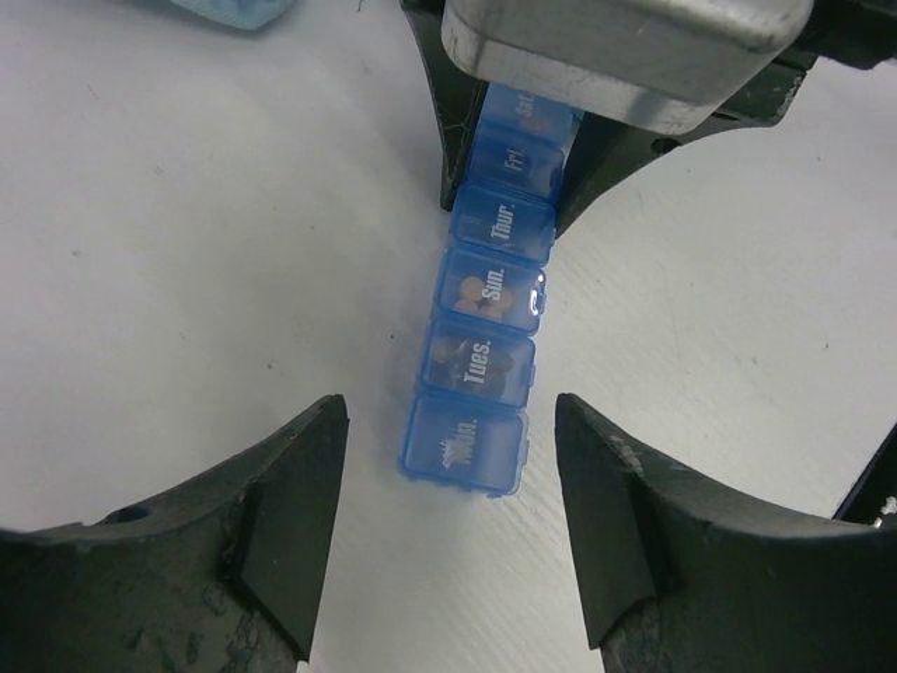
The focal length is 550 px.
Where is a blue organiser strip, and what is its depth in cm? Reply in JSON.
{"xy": [466, 435], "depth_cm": 18.3}
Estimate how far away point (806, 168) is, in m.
0.283
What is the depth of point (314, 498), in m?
0.114
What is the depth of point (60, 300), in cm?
19.2
